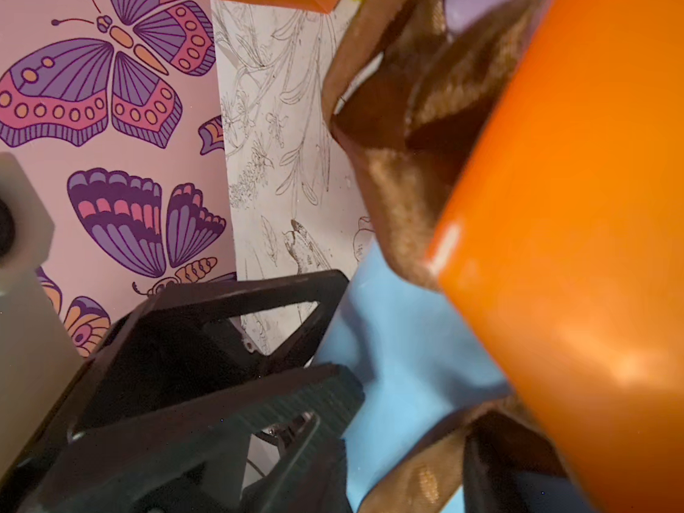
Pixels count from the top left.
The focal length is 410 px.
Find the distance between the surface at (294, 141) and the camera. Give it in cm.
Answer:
I'd say 33.4cm.
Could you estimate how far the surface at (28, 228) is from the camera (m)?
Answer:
Depth: 0.134m.
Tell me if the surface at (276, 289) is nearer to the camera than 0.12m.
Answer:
No.
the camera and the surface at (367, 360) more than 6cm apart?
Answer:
Yes.
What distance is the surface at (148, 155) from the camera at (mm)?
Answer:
The depth is 540mm.
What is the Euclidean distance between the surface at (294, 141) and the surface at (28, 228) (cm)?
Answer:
Roughly 22.1cm.
